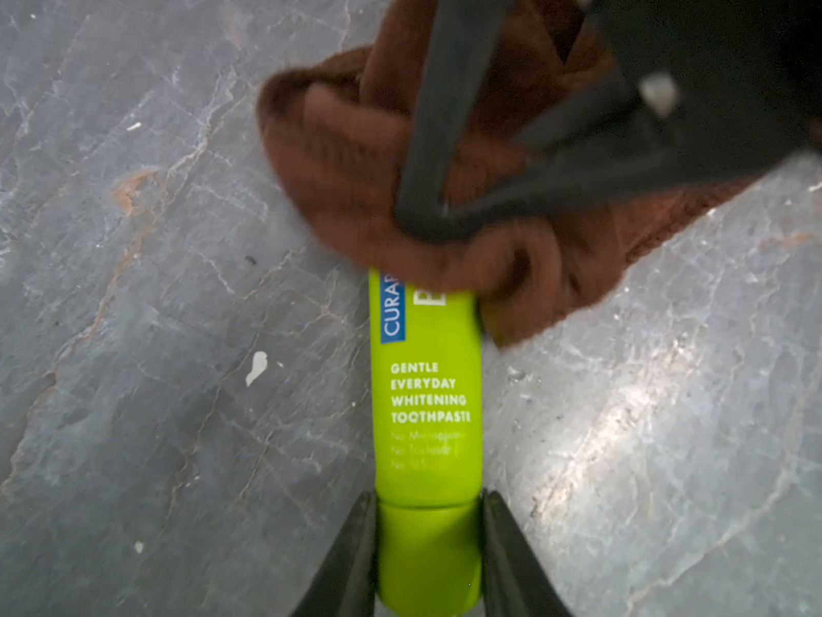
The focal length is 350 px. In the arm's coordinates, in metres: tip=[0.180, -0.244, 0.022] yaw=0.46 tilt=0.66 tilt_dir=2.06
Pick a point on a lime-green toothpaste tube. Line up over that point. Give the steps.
Lime-green toothpaste tube: at (426, 405)
Where the gripper would land: (428, 506)
Offset right in the image ≈ -0.001 m
Offset up in the image ≈ 0.026 m
Image right, in the arm's axes = (cos(yaw), sin(yaw)) = (cos(0.46), sin(0.46)) = (0.896, 0.444)
Image up, in the arm's axes = (-sin(yaw), cos(yaw)) = (-0.444, 0.896)
Move = offset right * image right + offset up * image up = -0.001 * (0.896, 0.444) + 0.026 * (-0.444, 0.896) = (-0.012, 0.023) m
Target = tip + move = (0.180, -0.244) + (-0.012, 0.023) = (0.168, -0.221) m
Length of the move = sqrt((-0.012)^2 + 0.023^2) = 0.026 m
Lined up to begin with (within 0.02 m)? 0.026 >= 0.02, so no
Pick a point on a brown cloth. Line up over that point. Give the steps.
Brown cloth: at (344, 161)
Where the gripper would land: (428, 506)
Offset right in the image ≈ -0.021 m
Offset up in the image ≈ 0.085 m
Image right, in the arm's axes = (cos(yaw), sin(yaw)) = (cos(0.46), sin(0.46)) = (0.896, 0.444)
Image up, in the arm's axes = (-sin(yaw), cos(yaw)) = (-0.444, 0.896)
Move = offset right * image right + offset up * image up = -0.021 * (0.896, 0.444) + 0.085 * (-0.444, 0.896) = (-0.057, 0.067) m
Target = tip + move = (0.180, -0.244) + (-0.057, 0.067) = (0.123, -0.177) m
Length of the move = sqrt((-0.057)^2 + 0.067^2) = 0.088 m
Lined up to begin with (within 0.02 m)? 0.088 >= 0.02, so no
